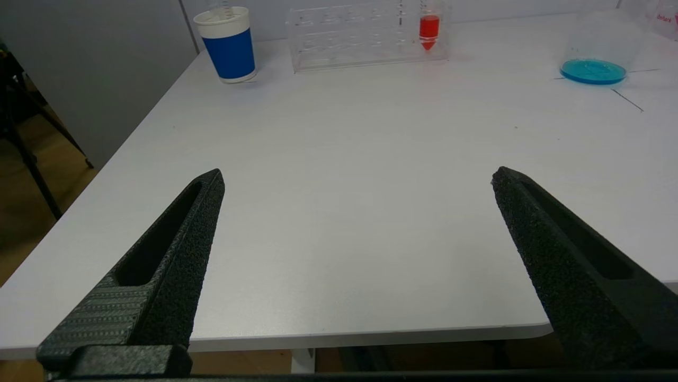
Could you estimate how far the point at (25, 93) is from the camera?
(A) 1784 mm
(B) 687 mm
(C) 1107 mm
(A) 1784 mm
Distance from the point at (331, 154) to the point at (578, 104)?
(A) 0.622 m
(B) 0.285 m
(B) 0.285 m
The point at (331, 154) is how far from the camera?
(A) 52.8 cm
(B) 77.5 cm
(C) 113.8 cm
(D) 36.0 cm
(D) 36.0 cm
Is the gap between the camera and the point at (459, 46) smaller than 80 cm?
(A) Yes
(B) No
(A) Yes
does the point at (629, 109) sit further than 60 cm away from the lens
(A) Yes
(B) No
(B) No
